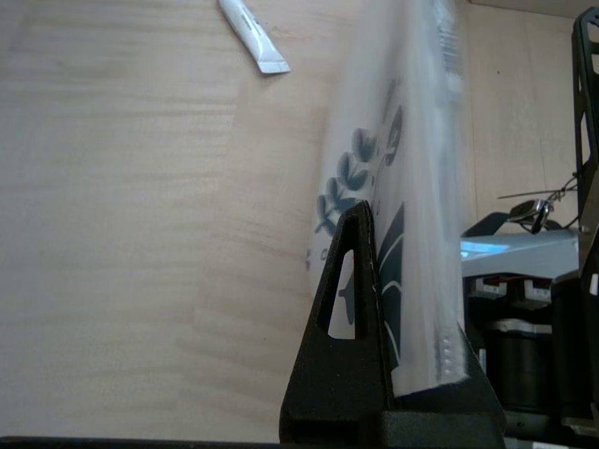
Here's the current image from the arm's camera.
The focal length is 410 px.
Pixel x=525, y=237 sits 75 cm from the camera.
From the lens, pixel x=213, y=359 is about 18 cm away.
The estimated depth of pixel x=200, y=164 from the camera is 22 cm.
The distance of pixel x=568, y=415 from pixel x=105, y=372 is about 47 cm.
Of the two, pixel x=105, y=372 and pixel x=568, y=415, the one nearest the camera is pixel x=105, y=372.
